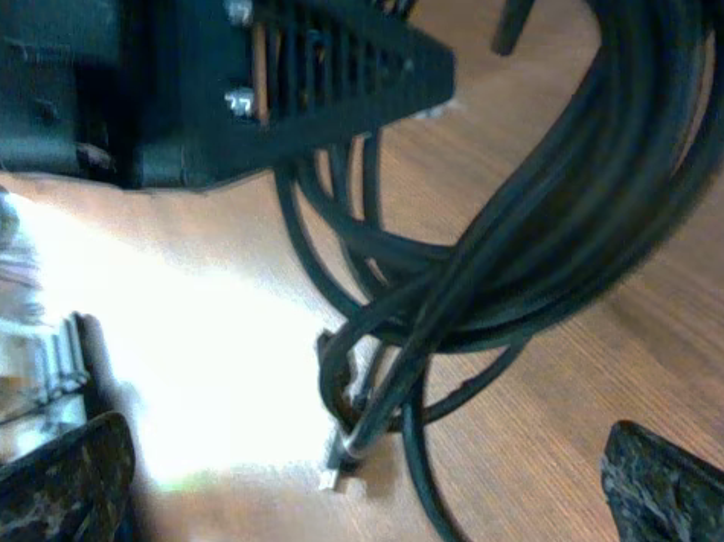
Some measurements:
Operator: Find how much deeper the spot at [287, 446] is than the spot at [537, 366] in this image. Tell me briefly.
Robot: 2.6 in behind.
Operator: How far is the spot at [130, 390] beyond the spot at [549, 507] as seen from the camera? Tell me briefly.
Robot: It's 8.1 in deeper.
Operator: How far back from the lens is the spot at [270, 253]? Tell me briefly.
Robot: About 15.2 in from the camera.
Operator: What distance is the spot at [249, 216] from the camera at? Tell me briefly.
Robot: It's roughly 16.5 in from the lens.
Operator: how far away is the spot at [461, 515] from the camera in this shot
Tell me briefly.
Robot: 9.3 in, roughly.
